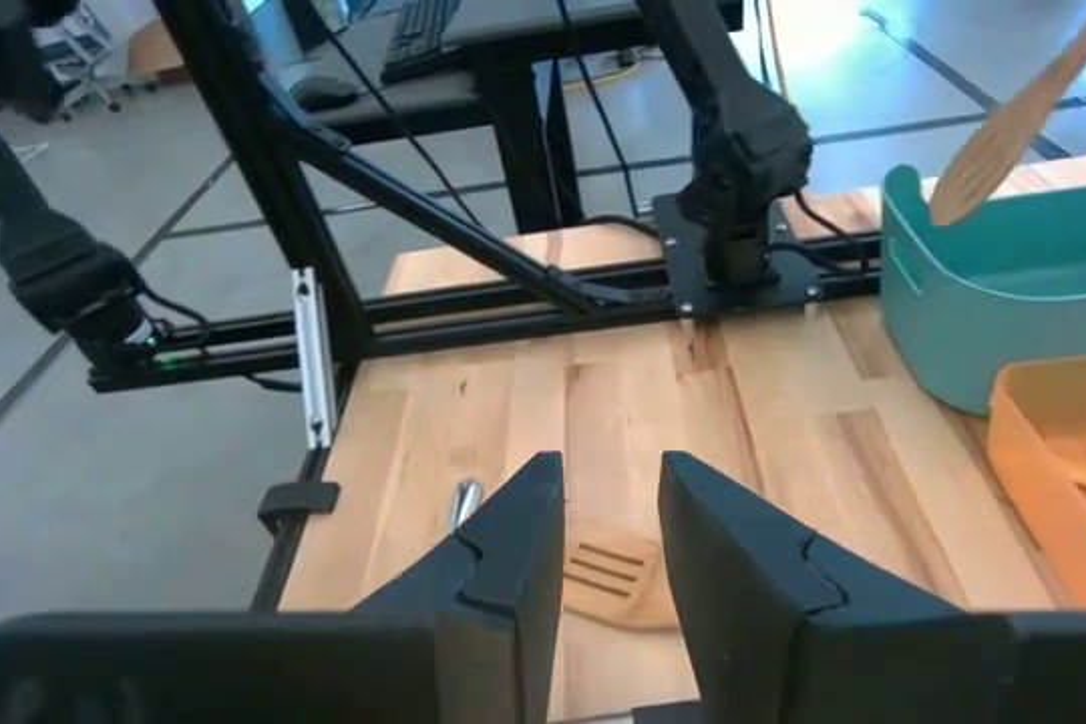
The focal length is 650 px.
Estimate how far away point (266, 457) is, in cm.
173.9
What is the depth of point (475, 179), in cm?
274.0
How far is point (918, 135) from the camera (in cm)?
251.4
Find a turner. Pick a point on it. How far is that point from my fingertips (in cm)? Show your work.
Where the fingertips would meet: pixel (620, 476), depth ≈ 10.9 cm
Turner: pixel (614, 566), depth ≈ 41.4 cm
Forward = object depth − fingertip depth = 41.4 − 10.9 = 30.5 cm
Right of the fingertips ≈ 2.6 cm
Down from the fingertips ≈ 10.9 cm
Total distance = √(forward² + right² + down²) = √(30.5² + 2.6² + 10.9²) = 32.5 cm
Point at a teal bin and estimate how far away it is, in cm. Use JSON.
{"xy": [1066, 274], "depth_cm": 54.1}
